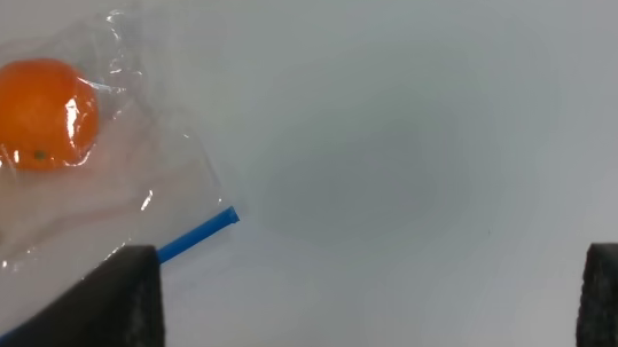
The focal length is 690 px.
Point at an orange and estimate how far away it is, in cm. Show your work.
Location: (39, 112)
Endpoints: (38, 58), (38, 170)
Size in pixels = 170 - 58 = 112 px
Physical size ≈ 7.7 cm
Distance = focal length * physical size / size in pixels = 690 * 7.7 / 112 = 47.4 cm
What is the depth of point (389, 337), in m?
0.374
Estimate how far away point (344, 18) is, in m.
0.527
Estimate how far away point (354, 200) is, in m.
0.428
